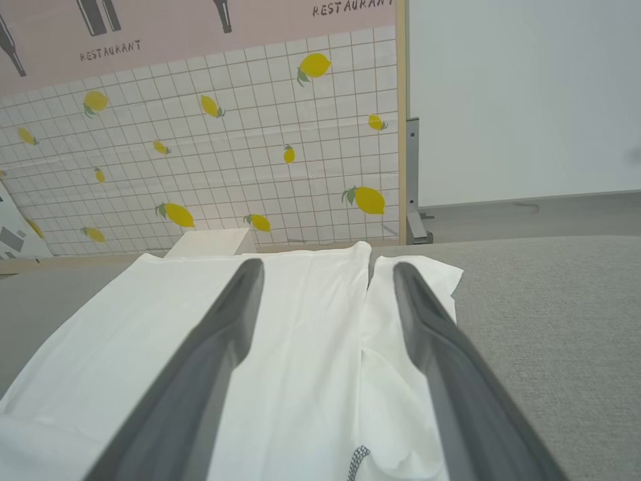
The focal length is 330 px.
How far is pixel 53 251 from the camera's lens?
1.174 m

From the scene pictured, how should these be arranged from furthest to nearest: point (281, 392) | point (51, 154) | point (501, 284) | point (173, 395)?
point (51, 154) → point (501, 284) → point (281, 392) → point (173, 395)

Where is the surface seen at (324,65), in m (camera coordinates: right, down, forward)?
(0.010, -0.400, 0.750)

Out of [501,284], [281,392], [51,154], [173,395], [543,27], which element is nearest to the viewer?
[173,395]

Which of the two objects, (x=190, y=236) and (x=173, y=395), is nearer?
(x=173, y=395)

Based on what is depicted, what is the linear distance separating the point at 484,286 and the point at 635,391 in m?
0.142

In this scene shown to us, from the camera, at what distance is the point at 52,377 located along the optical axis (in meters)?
0.317

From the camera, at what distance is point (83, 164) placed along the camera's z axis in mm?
960

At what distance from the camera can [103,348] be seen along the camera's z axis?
34.4 centimetres

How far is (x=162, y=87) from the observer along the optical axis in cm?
81.7

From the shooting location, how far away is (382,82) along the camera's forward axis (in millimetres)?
753

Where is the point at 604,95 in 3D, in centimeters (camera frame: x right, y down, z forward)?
(75.0, -38.4, 85.2)

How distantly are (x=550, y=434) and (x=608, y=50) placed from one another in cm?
101.1

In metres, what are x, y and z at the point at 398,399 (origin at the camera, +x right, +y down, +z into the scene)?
(0.060, 0.121, 0.253)

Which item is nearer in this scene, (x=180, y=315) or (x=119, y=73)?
(x=180, y=315)

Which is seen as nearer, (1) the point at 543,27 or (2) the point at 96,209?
(1) the point at 543,27

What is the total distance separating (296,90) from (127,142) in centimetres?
50.5

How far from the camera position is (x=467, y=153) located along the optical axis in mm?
979

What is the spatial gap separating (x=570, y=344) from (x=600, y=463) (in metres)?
0.097

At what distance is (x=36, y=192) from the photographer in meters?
1.035

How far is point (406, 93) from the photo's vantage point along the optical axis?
0.770 metres

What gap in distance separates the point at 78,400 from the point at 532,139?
1.132 meters

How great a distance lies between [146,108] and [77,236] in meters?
0.581
